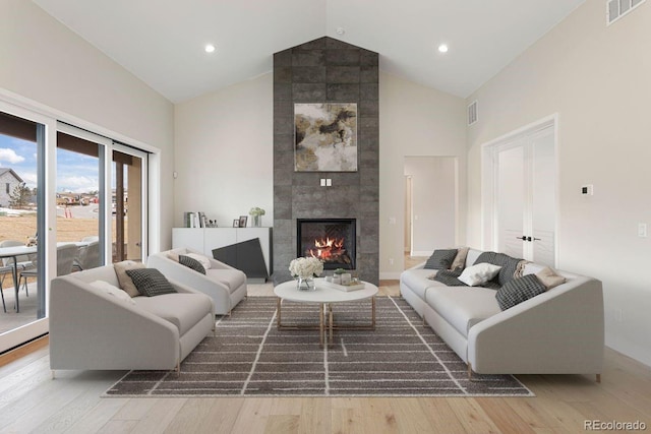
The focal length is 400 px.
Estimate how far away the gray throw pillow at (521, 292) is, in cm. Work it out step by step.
Opposite edges: (496, 300), (540, 280)
Actual size: about 36.8 cm
Size in the image = sqrt((540 - 496)^2 + (300 - 280)^2) = 48 px
Distance = focal length * actual size / size in the image = 400 * 36.8 / 48 = 306.7 cm
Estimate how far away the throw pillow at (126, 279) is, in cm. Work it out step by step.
Opposite edges: (131, 260), (131, 297)
Actual size: about 33.3 cm
Size in the image = 297 - 260 = 37 px
Distance = focal length * actual size / size in the image = 400 * 33.3 / 37 = 360.0 cm
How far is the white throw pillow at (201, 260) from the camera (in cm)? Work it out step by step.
Opposite edges: (187, 253), (209, 268)
Actual size: about 34.7 cm
Size in the image = sqrt((209 - 187)^2 + (268 - 253)^2) = 27 px
Distance = focal length * actual size / size in the image = 400 * 34.7 / 27 = 514.1 cm
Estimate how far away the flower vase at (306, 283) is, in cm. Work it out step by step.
Opposite edges: (296, 284), (315, 284)
Actual size: about 19.1 cm
Size in the image = 315 - 296 = 19 px
Distance = focal length * actual size / size in the image = 400 * 19.1 / 19 = 402.1 cm
